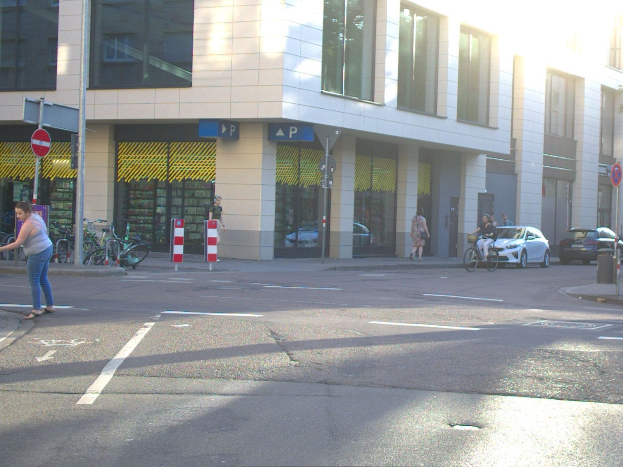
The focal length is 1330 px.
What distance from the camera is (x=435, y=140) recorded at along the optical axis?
44048mm

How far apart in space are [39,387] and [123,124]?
94.0 feet

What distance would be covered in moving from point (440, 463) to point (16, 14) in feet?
210

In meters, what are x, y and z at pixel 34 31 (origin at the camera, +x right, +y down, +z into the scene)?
(-14.13, -10.21, 68.09)

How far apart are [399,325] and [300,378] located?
217 inches

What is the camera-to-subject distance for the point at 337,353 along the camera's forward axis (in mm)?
13841

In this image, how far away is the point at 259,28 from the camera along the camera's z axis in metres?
35.5

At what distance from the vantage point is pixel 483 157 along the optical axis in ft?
164

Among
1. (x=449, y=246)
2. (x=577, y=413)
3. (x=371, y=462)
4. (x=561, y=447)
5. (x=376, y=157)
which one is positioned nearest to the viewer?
(x=371, y=462)

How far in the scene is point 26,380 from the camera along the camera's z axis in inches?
467

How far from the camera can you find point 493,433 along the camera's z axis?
375 inches

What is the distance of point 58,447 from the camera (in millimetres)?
8534

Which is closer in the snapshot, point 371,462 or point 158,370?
point 371,462

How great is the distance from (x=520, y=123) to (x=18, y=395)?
40.4m

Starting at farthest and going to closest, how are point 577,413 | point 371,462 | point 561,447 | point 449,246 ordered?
1. point 449,246
2. point 577,413
3. point 561,447
4. point 371,462

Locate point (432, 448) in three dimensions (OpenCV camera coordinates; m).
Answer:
(0.80, 1.40, 8.78)

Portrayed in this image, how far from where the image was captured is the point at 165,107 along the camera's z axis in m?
37.0

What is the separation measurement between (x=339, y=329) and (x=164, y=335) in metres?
2.18

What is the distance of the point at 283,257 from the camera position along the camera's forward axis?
123 feet

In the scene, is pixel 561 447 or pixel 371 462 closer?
pixel 371 462

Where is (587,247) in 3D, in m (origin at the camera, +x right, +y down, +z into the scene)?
(10.64, 0.55, 51.35)

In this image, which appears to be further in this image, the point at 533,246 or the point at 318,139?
the point at 533,246

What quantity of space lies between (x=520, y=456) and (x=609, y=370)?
4.88 m
